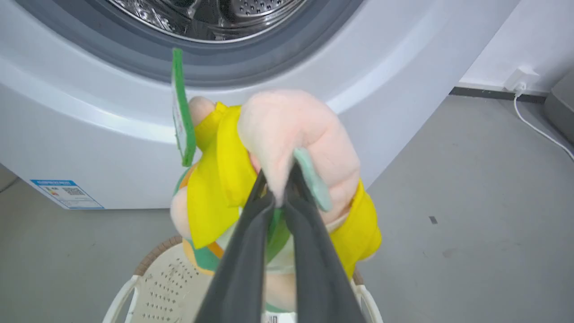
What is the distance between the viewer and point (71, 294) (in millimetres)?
362

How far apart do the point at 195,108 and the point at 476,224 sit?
2.390 ft

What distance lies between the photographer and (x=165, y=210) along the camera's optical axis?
1.548 ft

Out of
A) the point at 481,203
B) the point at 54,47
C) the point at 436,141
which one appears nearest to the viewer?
the point at 54,47

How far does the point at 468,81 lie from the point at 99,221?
4.356 feet

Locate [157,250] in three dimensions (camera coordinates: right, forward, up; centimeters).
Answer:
(-16.9, 28.8, -12.6)

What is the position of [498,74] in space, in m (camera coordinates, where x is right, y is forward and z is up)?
(0.907, 0.882, 0.347)

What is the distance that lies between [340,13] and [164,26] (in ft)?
0.754

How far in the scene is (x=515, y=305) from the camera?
1.418 ft

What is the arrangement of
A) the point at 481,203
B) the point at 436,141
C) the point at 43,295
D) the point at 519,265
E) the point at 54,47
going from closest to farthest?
1. the point at 54,47
2. the point at 43,295
3. the point at 519,265
4. the point at 481,203
5. the point at 436,141

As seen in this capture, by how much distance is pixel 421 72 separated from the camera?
243 millimetres

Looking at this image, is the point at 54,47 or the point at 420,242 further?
the point at 420,242

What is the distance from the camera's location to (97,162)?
31.4 centimetres

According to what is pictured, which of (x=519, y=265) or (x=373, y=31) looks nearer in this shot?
(x=373, y=31)

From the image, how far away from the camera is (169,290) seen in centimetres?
32.3

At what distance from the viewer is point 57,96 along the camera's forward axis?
9.36 inches

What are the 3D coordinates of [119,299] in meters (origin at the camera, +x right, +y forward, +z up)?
(-0.188, 0.242, -0.164)

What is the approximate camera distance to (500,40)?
0.765 metres

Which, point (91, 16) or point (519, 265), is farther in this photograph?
point (519, 265)

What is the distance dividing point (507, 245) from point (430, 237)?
215mm

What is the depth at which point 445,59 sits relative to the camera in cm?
23.2

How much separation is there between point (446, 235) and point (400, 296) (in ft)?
0.689

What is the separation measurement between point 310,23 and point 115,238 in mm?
515
